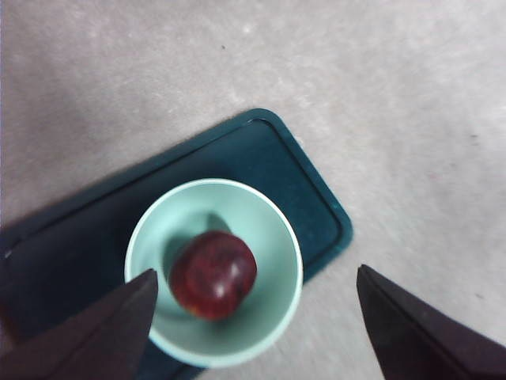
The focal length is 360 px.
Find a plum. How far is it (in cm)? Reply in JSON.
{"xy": [214, 275], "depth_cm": 24.3}
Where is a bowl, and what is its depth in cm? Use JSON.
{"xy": [288, 237], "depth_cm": 27.3}
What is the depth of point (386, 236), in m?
0.367
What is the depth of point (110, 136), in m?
0.309
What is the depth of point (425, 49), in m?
0.482
